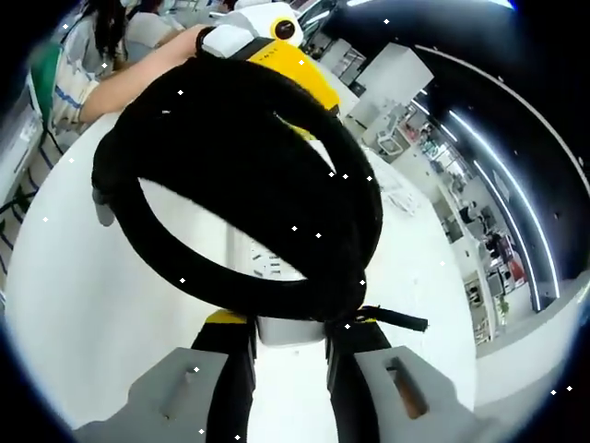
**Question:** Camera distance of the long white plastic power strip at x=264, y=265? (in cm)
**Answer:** 18.3 centimetres

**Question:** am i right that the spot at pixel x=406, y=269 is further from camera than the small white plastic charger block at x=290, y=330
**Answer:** Yep

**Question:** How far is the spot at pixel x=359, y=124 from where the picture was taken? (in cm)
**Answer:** 370.9 centimetres

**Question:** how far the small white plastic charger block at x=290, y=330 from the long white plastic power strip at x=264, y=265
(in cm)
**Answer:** 10.2 centimetres

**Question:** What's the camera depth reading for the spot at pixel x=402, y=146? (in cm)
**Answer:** 259.8 centimetres

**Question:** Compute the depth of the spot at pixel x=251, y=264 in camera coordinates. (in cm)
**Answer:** 18.0 centimetres

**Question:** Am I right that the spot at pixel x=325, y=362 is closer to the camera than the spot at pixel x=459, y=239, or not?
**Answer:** Yep

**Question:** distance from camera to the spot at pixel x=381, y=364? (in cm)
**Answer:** 5.1 centimetres

